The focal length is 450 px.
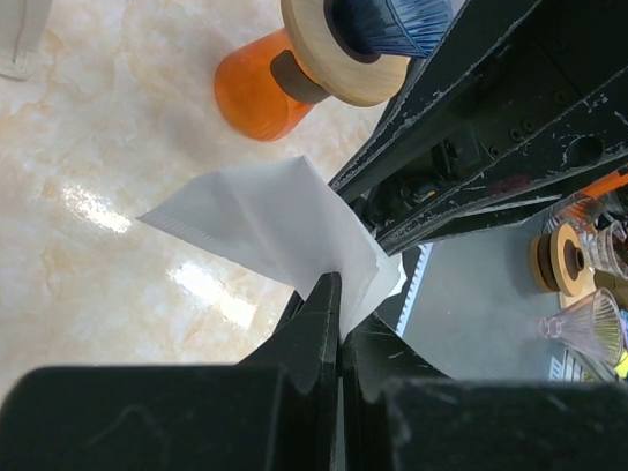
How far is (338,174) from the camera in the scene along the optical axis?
152 millimetres

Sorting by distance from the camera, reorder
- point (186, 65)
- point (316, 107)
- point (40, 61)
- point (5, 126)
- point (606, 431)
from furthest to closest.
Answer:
1. point (316, 107)
2. point (186, 65)
3. point (40, 61)
4. point (5, 126)
5. point (606, 431)

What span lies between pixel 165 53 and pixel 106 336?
23.8 centimetres

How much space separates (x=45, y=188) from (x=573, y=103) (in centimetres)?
32.1

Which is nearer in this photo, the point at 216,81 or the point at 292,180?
the point at 292,180

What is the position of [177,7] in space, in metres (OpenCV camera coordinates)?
(-0.122, -0.204, 0.405)

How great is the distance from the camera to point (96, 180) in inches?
13.30

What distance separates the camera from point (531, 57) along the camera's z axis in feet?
0.455

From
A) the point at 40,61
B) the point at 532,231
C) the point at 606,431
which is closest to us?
the point at 606,431

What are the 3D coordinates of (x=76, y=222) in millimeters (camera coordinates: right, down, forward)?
(-167, -9, 325)

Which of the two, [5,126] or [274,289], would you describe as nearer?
[5,126]

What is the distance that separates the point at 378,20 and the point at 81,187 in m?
0.238

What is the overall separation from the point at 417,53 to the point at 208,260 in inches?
9.03

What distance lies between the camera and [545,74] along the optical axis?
0.452 feet

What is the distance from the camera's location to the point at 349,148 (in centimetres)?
51.5

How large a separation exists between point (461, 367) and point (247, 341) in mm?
308

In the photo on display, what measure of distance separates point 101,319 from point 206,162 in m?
0.154

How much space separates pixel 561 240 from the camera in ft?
2.329

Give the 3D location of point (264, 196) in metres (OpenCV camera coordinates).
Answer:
(-0.015, -0.012, 0.140)

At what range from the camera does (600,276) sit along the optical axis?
36.29 inches

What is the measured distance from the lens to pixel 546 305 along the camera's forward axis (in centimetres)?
74.4

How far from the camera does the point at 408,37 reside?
0.281 m

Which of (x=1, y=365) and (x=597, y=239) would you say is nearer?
(x=1, y=365)
